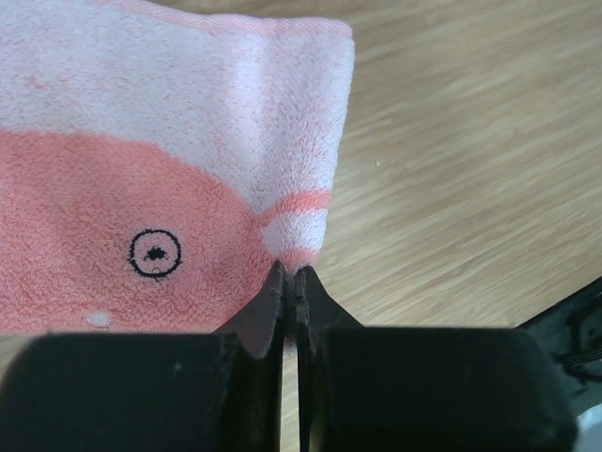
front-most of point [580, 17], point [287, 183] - Point [287, 183].
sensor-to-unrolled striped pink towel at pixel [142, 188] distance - 15.7 cm.
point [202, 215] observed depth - 16.5 cm.
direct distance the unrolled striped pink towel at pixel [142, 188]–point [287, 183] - 6.2 cm.
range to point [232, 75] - 15.6 cm.
